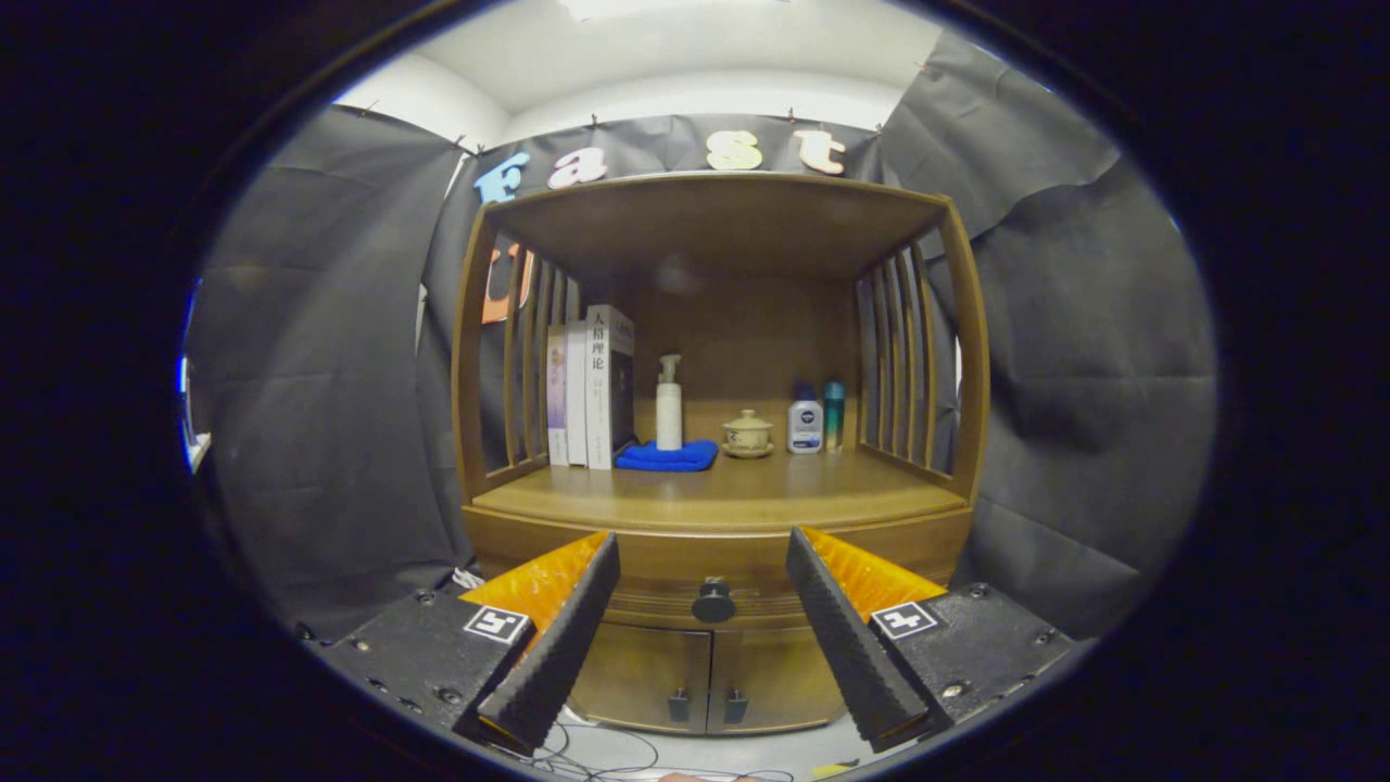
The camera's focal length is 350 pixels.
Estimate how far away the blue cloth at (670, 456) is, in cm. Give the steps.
Real span ~ 14.8 cm
Opposite edges: (617, 459), (716, 454)
Span in pixels = sqrt((716 - 617)**2 + (459 - 454)**2) = 99 px
Depth = focal length * real span / span in pixels = 350 * 14.8 / 99 = 52.3 cm
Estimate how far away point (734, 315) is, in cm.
62.6
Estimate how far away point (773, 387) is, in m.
0.630
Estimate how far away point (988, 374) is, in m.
0.260
